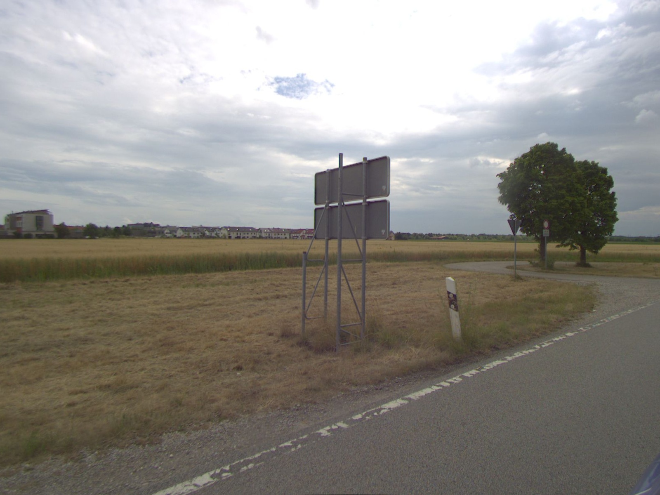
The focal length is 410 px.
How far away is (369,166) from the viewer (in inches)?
260

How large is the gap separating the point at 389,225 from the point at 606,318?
5.29m

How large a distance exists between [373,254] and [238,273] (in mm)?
14248

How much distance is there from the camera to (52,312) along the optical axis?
905 cm

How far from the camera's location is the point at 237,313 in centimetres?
944

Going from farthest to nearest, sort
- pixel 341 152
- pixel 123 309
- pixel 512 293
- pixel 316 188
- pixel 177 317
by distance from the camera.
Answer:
pixel 512 293, pixel 123 309, pixel 177 317, pixel 316 188, pixel 341 152

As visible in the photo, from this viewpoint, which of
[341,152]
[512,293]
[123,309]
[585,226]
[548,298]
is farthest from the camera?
[585,226]

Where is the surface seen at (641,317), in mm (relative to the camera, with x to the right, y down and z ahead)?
(6405, 1392, 8118)

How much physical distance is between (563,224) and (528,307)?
1963cm

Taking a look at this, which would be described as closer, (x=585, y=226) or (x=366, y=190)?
(x=366, y=190)

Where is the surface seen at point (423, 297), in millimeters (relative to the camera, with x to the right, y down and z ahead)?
(2739, 1396, 11893)

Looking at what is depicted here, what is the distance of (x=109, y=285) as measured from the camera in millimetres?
14382

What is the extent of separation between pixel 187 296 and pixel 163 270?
8.33 metres

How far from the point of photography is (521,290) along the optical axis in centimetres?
1334

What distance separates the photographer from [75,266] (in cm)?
1698

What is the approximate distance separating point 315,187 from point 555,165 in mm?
25719

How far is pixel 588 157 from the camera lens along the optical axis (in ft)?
101

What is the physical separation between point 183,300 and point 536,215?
928 inches

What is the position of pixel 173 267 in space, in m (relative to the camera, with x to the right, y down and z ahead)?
(-7.27, 0.91, 19.40)

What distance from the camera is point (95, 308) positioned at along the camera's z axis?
382 inches

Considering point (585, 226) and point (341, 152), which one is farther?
point (585, 226)

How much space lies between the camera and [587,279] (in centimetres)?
1873

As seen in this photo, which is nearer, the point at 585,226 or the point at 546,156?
the point at 546,156
